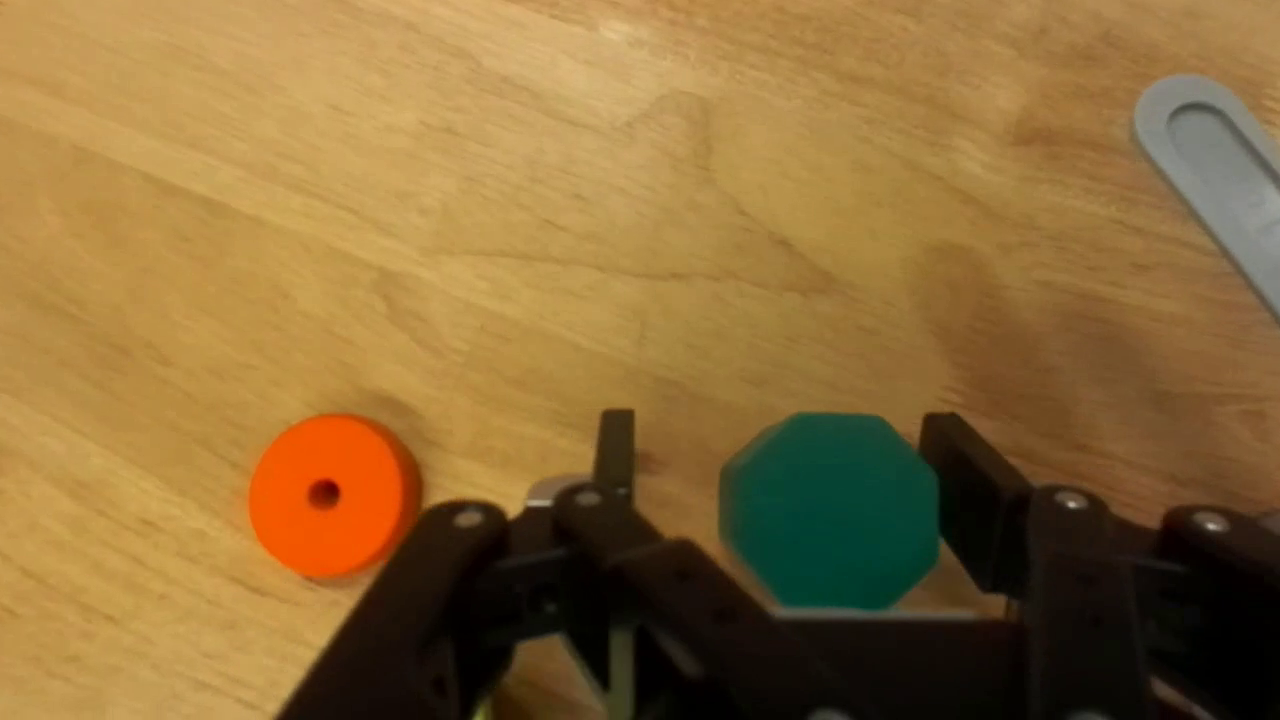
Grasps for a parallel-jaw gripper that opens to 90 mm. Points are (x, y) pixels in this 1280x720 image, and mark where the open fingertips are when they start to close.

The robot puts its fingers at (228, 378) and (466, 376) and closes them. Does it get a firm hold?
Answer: No

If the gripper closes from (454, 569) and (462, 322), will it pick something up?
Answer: No

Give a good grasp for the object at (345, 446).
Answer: [[341, 369], [343, 618]]

